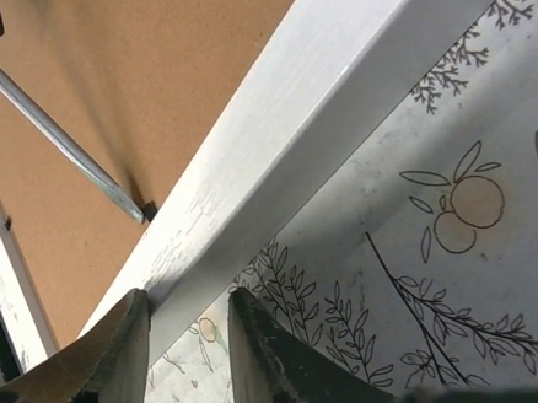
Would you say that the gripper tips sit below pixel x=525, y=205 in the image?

Yes.

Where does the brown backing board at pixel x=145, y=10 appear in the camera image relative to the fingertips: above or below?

In the camera image, the brown backing board at pixel x=145, y=10 is above the fingertips.

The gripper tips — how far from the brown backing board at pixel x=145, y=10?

Something like 7.8cm.

